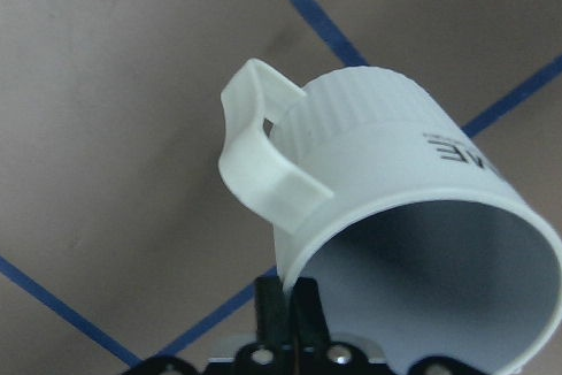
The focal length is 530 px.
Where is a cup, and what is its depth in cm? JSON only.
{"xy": [431, 260], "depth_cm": 21.0}
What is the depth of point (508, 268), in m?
0.180
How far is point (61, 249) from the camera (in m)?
0.335
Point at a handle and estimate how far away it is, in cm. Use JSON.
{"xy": [268, 183], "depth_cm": 15.6}
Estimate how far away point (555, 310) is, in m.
0.160
